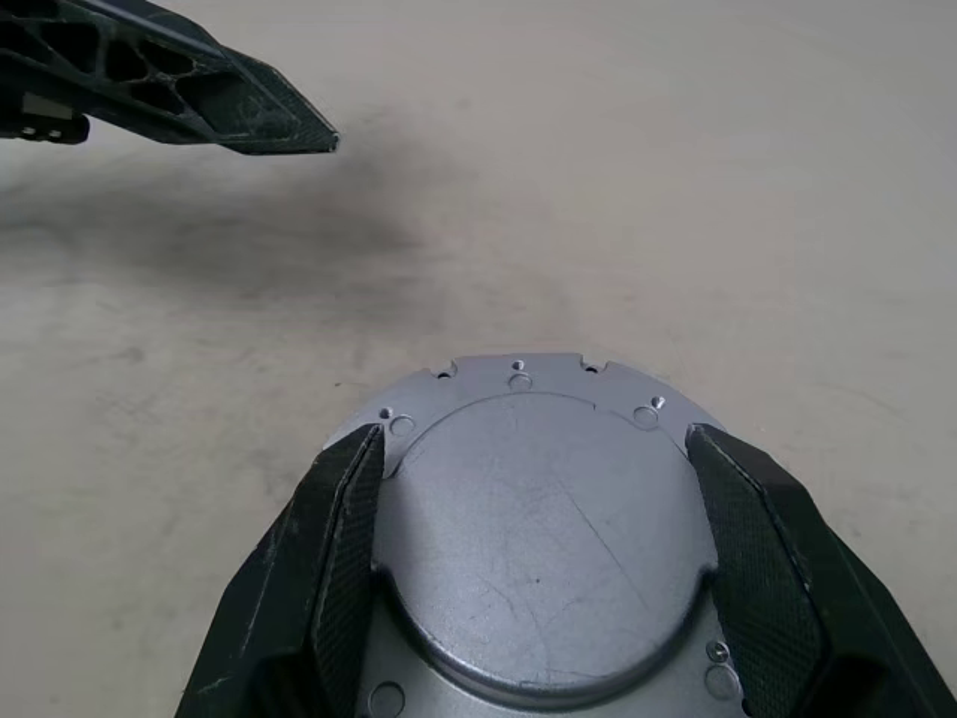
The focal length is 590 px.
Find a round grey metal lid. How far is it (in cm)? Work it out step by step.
Position in the image: (546, 549)
Edge pixels: (393, 580), (689, 467)
Apparent span = √((689 - 393)² + (580 - 467)²) = 317 px
Actual span ≈ 5.3 cm
Depth = focal length × actual span / apparent span = 590 × 5.3 / 317 = 9.9 cm
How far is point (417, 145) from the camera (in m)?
0.231
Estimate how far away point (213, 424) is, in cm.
13.9
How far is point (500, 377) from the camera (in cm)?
11.9
